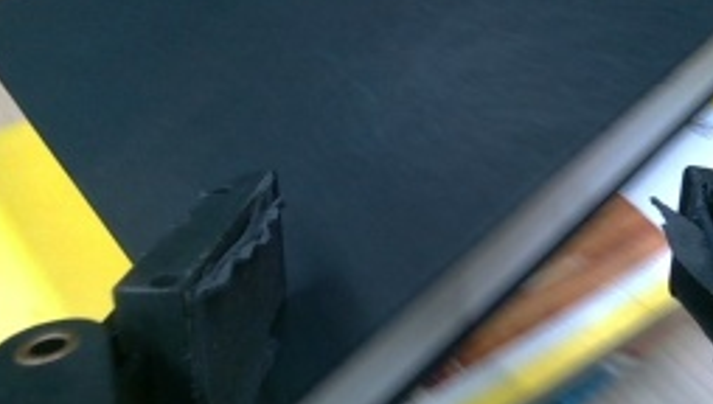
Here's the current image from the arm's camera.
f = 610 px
Input: What distance separates the black book @ (394,49) from the camera?
A. 2 inches
B. 3 inches
C. 11 inches
D. 6 inches
Output: D.
Input: Let me know the depth of the spot at pixel (436,220).
A. 2 inches
B. 5 inches
Output: B.
Input: Nearer to camera: the spot at pixel (206,388), or the spot at pixel (324,37)?
A. the spot at pixel (324,37)
B. the spot at pixel (206,388)
Output: B.
Input: Would you say the spot at pixel (537,259) sits under 10 inches away from the camera?
A. Yes
B. No
Output: A.
Input: If I drew a straight line from the spot at pixel (436,220) to the black book @ (394,49), how long would it be?
A. 2 inches
B. 3 inches
Output: A.
Input: What distance is the spot at pixel (677,43) from the camera at?
A. 3 inches
B. 6 inches
C. 9 inches
Output: B.
Input: How far is the spot at pixel (282,96) from where the picture was taken?
A. 10 inches
B. 37 inches
C. 20 inches
D. 5 inches
Output: D.
Input: Find the real distance, not the image one, between the spot at pixel (324,37) and the spot at pixel (206,388).
A. 4 inches
B. 8 inches
Output: A.
